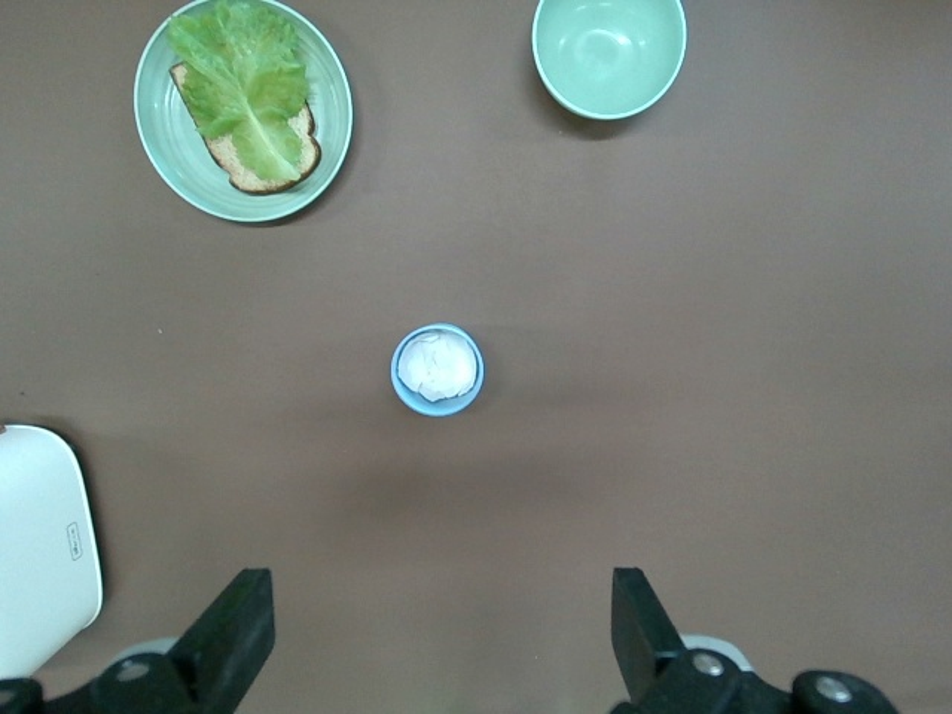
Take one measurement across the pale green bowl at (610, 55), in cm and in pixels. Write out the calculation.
True size ≈ 12.8 cm
Opposite edges: (536, 60), (682, 60)
Size in pixels = 682 - 536 = 146 px
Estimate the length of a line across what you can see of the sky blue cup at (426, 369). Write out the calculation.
True size ≈ 8.3 cm
Opposite edges: (391, 369), (484, 369)
Size in pixels = 484 - 391 = 93 px
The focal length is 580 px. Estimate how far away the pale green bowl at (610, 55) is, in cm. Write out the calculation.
Depth = focal length * true size / size in pixels = 580 * 12.8 / 146 = 50.8 cm
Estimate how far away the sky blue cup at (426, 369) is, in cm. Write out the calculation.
Depth = focal length * true size / size in pixels = 580 * 8.3 / 93 = 51.8 cm
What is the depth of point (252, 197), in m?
0.557
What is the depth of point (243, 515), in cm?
62.1
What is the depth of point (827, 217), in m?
0.577
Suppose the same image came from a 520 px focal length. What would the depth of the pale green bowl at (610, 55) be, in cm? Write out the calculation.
Depth = focal length * true size / size in pixels = 520 * 12.8 / 146 = 45.6 cm
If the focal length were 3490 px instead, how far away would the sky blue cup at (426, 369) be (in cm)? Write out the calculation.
Depth = focal length * true size / size in pixels = 3490 * 8.3 / 93 = 311.5 cm
